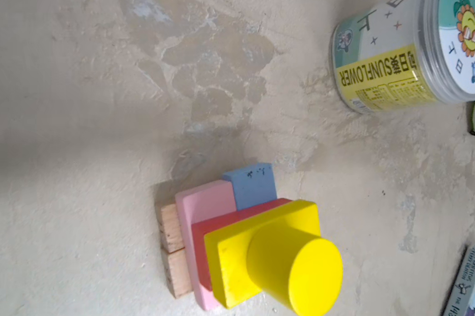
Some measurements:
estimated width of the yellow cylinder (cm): 3
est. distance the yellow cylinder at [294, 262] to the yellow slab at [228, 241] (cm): 3
